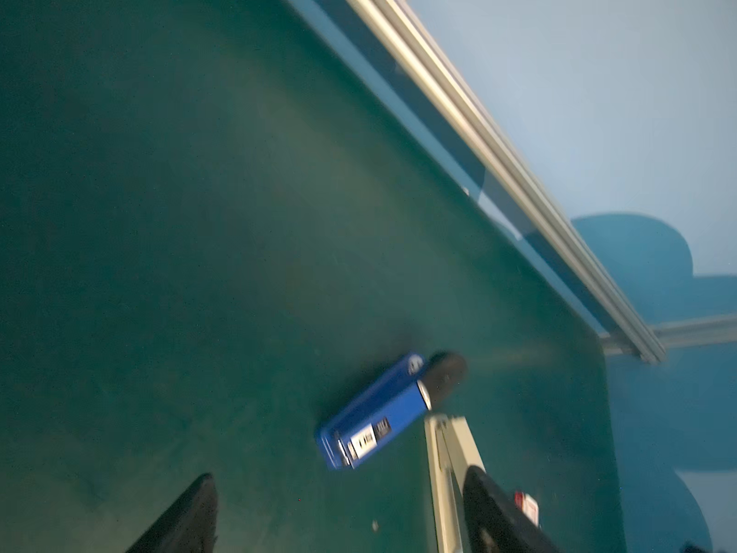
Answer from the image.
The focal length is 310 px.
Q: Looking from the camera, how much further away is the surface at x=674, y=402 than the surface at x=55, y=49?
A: About 0.487 metres.
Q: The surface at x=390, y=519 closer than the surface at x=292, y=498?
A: No.
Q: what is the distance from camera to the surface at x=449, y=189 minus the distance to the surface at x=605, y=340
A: About -0.290 metres.
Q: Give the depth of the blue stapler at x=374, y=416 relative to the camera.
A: About 0.241 metres.
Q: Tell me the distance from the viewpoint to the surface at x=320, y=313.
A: About 0.276 metres.
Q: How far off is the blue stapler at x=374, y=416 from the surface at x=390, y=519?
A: About 0.104 metres.
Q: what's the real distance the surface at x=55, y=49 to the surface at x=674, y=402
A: About 1.030 metres.
